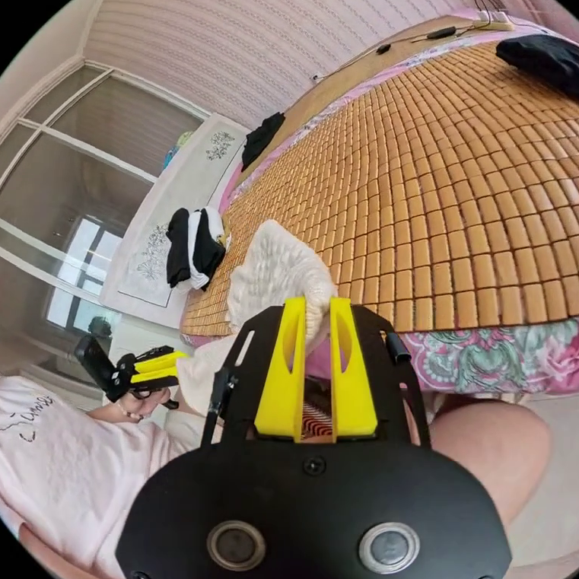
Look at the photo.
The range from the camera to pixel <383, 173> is 0.388 m.
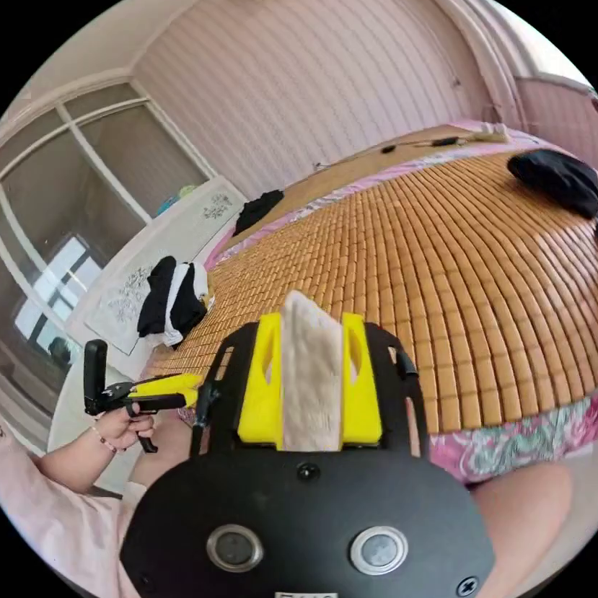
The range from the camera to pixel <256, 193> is 2.216 m.
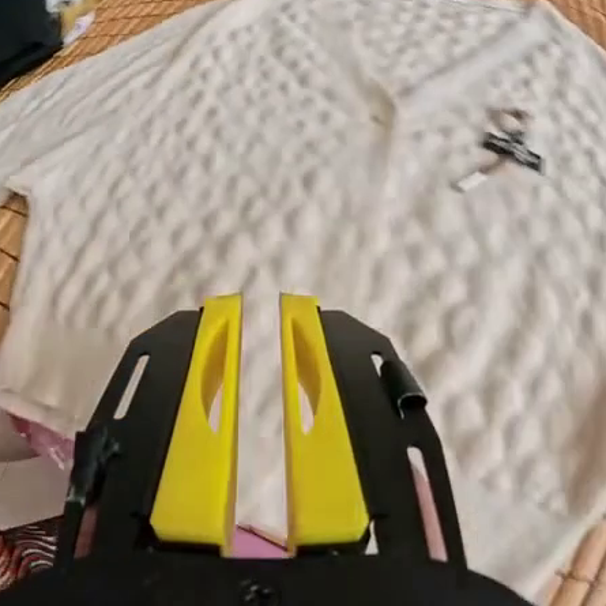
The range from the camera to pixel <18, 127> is 0.412 m.
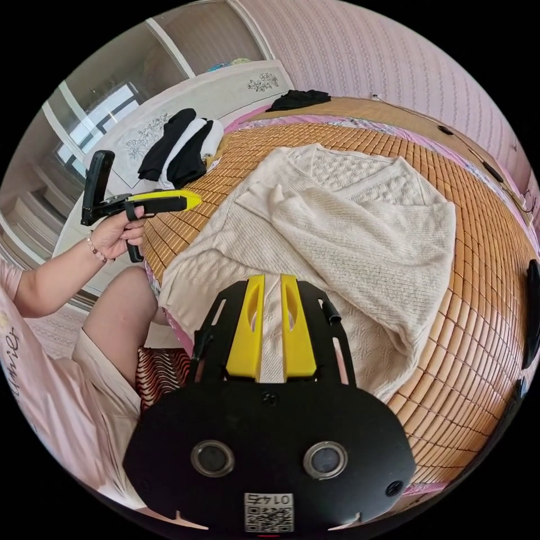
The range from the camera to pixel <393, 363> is 0.153 m.
